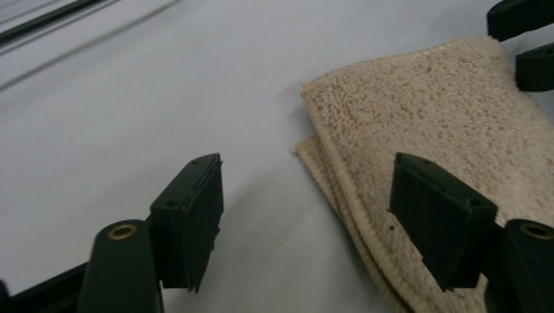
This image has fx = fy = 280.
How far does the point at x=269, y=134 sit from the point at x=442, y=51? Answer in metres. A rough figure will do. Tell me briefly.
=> Around 0.11 m.
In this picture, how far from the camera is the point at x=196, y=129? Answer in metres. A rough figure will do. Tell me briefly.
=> 0.15 m, roughly.
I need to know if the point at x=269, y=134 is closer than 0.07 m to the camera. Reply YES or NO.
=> NO.
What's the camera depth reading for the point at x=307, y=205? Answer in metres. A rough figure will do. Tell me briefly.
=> 0.14 m.
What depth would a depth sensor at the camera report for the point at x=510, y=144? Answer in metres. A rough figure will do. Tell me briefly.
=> Somewhere near 0.14 m.
